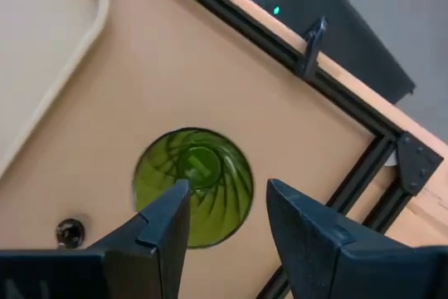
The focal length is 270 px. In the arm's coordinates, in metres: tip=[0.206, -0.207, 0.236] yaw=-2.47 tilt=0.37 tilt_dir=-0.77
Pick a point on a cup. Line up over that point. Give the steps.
Cup: pixel (203, 179)
Going straight down, the gripper lands at: (227, 162)
Offset right in the image ≈ -0.031 m
Offset up in the image ≈ -0.023 m
Image right, in the arm's axes = (cos(yaw), sin(yaw)) = (cos(-2.47), sin(-2.47)) = (-0.783, -0.622)
Image up, in the arm's axes = (-sin(yaw), cos(yaw)) = (0.622, -0.783)
Move = offset right · image right + offset up · image up = -0.031 · (-0.783, -0.622) + (-0.023) · (0.622, -0.783) = (0.010, 0.037) m
Goal = tip + move = (0.206, -0.207) + (0.010, 0.037) = (0.216, -0.170) m
Distance to move = √(0.010² + 0.037²) = 0.038 m
Lined up before moving (within 0.02 m)? 0.038 ≥ 0.02, so no
